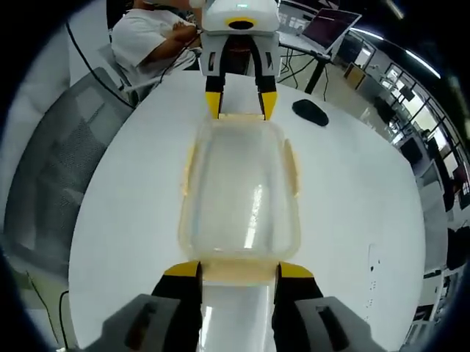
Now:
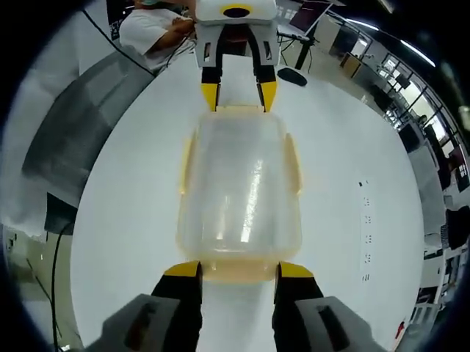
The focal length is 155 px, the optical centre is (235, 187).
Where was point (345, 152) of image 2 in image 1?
[365, 229]
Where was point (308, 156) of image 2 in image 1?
[323, 254]
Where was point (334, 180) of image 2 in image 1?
[346, 275]
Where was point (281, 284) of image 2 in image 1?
on the gripper
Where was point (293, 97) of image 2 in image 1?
[313, 151]
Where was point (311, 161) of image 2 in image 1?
[325, 261]
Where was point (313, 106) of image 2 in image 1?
[336, 162]
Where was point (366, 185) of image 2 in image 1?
[377, 265]
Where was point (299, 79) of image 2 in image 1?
[319, 117]
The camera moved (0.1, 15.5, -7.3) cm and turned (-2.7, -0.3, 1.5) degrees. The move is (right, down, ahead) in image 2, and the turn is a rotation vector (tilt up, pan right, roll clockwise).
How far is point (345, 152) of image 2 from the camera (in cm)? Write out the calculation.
In image 1: (365, 229)
Lens distortion: too large to triangulate
Estimated depth ~ 30.1 cm
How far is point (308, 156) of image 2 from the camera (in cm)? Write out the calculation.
In image 1: (323, 254)
Lens distortion: too large to triangulate
Estimated depth ~ 27.8 cm
